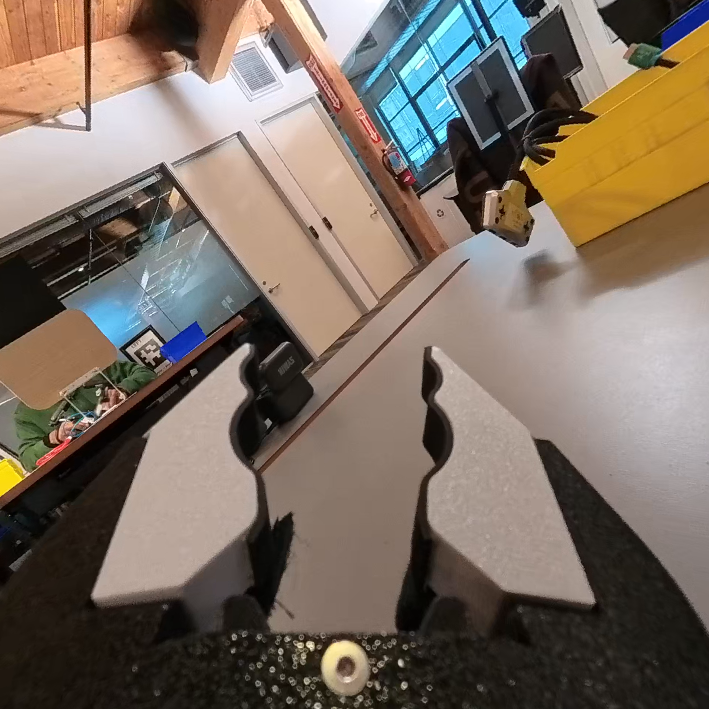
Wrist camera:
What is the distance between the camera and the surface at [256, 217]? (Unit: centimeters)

449.2

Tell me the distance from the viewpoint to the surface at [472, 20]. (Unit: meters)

4.926

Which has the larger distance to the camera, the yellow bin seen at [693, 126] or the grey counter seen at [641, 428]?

yellow bin

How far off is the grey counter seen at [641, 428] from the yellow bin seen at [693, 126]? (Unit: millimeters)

319

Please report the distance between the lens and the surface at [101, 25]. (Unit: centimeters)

363.2

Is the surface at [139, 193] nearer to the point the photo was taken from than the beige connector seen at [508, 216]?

no

